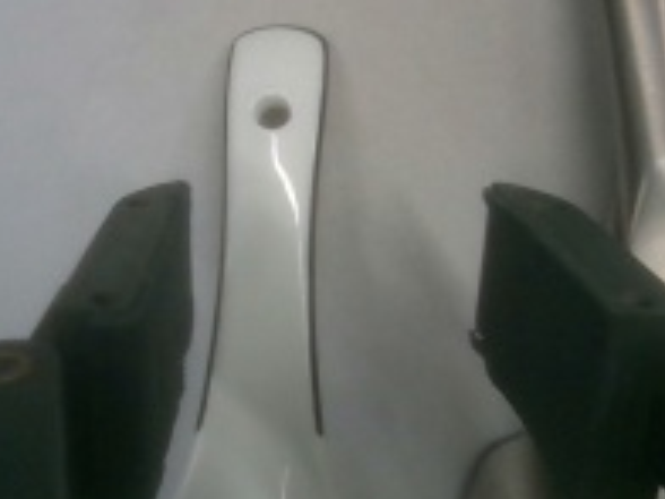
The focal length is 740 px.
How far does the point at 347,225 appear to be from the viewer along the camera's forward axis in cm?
12.9

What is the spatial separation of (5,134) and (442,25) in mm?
83

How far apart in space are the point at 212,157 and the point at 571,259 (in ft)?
0.236

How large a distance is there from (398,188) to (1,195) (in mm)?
71

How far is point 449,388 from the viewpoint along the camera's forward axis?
0.413 feet

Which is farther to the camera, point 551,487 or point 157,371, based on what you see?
point 551,487

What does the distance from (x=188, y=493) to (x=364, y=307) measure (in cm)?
4.1

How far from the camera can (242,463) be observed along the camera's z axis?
0.377 feet

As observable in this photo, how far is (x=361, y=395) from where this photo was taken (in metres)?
0.126

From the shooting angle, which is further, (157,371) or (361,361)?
(361,361)

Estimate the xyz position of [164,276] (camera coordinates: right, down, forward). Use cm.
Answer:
(-1.9, 0.3, 8.4)

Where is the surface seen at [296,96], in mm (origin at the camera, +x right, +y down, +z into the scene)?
(-7, -27, 131)

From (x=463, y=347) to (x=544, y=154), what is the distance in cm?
3.7

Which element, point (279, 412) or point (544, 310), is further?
point (279, 412)

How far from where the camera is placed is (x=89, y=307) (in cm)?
7.2

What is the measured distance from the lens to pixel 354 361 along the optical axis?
0.126 meters

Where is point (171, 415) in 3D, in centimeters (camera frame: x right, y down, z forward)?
(-1.9, 1.9, 8.6)

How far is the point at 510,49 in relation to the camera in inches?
5.26

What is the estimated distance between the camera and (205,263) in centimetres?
12.8

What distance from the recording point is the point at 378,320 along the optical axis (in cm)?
12.7

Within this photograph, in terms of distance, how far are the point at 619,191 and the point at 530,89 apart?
0.024 m
